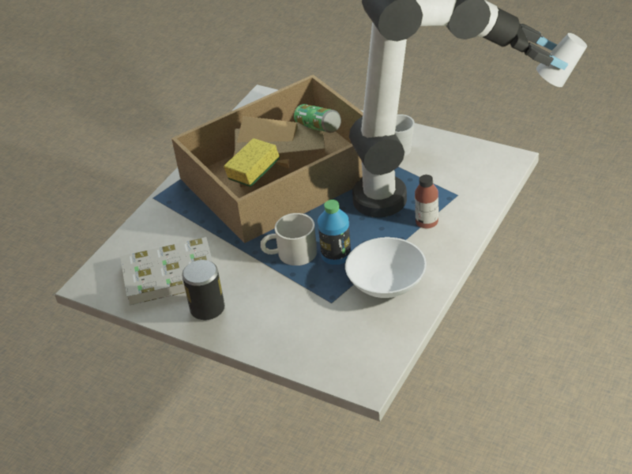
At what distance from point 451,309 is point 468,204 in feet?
3.401

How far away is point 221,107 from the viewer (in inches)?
173.30

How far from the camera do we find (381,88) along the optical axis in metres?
2.266

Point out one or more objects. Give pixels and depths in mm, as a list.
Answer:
- sponge (251, 162): 2440 mm
- book (160, 269): 2357 mm

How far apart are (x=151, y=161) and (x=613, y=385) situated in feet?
6.324

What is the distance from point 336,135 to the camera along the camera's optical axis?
106.36 inches

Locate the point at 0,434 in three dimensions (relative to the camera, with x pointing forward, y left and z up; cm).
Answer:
(323.6, 93.2, -58.5)

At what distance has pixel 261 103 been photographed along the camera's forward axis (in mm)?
2642

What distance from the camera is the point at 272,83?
14.758 feet

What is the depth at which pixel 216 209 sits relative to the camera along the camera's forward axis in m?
2.499

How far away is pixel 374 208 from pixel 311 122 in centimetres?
26.7

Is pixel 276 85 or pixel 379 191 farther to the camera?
pixel 276 85

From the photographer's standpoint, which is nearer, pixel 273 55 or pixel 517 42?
pixel 517 42

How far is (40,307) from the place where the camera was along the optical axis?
3.625 metres

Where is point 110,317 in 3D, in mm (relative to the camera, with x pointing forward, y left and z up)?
(2314, 435, -169)

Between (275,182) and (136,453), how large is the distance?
113.4 centimetres

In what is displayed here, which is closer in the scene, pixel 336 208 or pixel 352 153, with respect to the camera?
pixel 336 208

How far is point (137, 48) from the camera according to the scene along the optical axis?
478.9 cm
